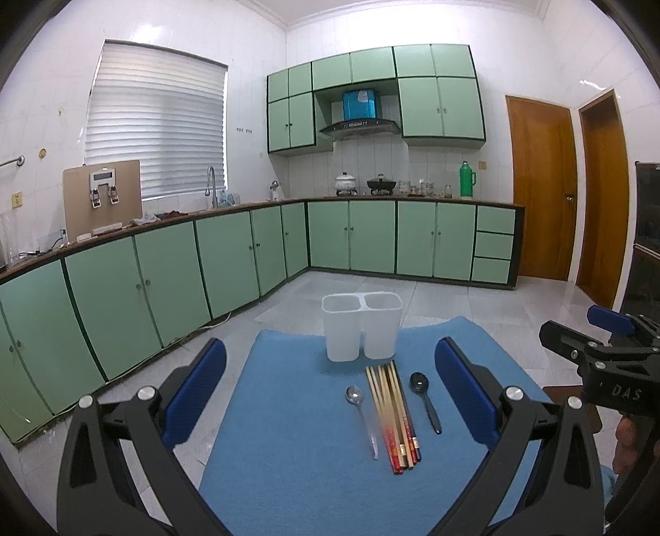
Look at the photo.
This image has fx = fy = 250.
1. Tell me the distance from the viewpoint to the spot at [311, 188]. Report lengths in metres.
3.05 meters.
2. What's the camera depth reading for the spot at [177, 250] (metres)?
1.29 meters.
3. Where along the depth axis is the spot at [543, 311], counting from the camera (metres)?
1.46 meters.
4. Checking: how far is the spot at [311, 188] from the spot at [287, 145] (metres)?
0.67 meters.
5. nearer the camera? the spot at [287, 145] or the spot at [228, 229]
The spot at [228, 229].
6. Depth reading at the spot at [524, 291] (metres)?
1.86 meters.
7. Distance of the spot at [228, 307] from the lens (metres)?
1.69 meters.
